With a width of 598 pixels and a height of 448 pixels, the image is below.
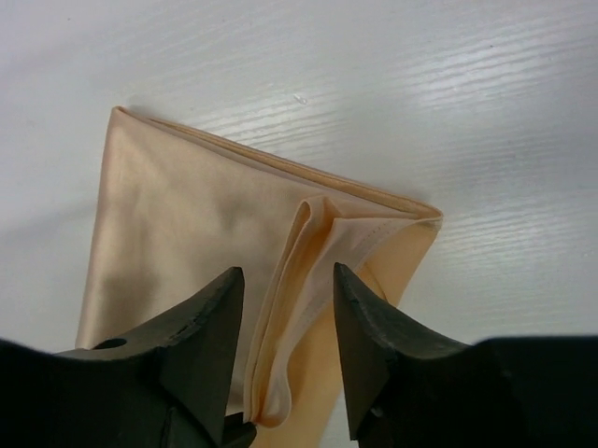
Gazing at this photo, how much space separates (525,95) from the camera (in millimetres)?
168

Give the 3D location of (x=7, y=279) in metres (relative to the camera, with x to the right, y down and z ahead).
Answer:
(-0.215, 0.039, 0.266)

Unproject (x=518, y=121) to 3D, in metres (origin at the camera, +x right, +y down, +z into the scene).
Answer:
(0.102, -0.049, 0.172)

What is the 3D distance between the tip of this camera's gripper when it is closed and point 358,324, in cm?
6.3

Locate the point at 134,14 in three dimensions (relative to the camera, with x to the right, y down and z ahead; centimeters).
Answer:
(-8.9, -11.3, 19.4)

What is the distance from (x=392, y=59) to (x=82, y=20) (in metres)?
0.169

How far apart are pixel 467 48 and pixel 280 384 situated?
0.682 feet

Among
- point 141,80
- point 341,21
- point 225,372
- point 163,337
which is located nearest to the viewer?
point 163,337

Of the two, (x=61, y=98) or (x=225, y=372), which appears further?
(x=61, y=98)

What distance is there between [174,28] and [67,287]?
188mm

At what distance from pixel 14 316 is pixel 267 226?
219 millimetres

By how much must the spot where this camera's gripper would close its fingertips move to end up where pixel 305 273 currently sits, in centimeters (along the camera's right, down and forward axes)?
(0.8, 0.7, 5.5)

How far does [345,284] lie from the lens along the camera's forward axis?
121mm

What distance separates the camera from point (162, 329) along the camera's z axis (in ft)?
0.278

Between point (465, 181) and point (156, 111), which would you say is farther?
point (156, 111)

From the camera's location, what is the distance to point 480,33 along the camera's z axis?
0.541ft

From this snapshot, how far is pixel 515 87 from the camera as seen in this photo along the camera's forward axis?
0.168 m

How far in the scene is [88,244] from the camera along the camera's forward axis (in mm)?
242

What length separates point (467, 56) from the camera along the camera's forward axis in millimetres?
168

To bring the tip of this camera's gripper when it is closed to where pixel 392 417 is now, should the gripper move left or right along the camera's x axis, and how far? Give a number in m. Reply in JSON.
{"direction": "right", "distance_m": 0.020}

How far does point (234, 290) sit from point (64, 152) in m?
0.181

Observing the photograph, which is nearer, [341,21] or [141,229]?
[341,21]

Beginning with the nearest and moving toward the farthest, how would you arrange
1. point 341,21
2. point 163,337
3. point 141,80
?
point 163,337 → point 341,21 → point 141,80

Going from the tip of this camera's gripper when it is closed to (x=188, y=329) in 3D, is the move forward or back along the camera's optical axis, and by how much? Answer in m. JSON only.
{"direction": "back", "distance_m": 0.066}

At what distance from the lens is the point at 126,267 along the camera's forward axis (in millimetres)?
241

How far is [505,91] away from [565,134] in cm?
3.4

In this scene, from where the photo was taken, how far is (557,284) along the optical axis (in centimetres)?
18.8
